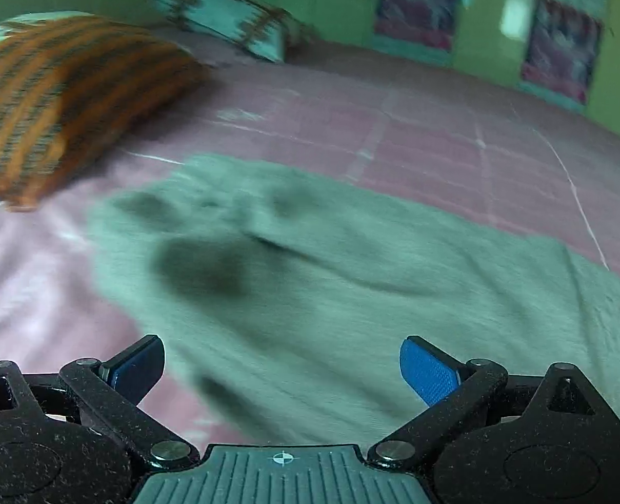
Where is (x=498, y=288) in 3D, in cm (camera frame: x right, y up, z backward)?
(13.4, -2.5, -24.9)

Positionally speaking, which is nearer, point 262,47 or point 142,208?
point 142,208

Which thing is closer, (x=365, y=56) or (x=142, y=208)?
(x=142, y=208)

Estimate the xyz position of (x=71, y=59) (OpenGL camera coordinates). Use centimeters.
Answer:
(-24.8, 20.5, -31.2)

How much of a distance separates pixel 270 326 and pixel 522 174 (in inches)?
16.77

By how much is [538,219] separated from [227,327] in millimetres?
356

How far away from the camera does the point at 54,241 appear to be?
9.30 inches

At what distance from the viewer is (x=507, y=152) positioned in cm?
51.1

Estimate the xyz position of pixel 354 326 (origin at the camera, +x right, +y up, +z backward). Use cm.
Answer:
(2.4, -4.1, -20.8)

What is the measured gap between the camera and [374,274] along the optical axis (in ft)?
0.785

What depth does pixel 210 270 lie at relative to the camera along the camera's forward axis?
19.5 cm

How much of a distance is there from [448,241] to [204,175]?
0.601 feet

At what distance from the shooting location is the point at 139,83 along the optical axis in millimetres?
400

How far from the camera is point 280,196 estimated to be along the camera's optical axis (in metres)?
0.250

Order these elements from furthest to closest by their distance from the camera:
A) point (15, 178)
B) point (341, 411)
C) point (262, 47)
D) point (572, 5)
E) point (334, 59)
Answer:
point (572, 5), point (334, 59), point (262, 47), point (15, 178), point (341, 411)

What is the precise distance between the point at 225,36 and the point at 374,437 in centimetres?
84.8

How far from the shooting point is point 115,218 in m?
0.184

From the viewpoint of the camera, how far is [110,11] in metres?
0.770

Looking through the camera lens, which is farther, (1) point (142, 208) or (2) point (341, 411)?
(1) point (142, 208)

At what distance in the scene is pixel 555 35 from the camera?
1341 mm

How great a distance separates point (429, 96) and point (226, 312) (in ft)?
2.219

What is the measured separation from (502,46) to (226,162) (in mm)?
1794

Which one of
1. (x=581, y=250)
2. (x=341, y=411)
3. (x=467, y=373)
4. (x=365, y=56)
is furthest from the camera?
(x=365, y=56)
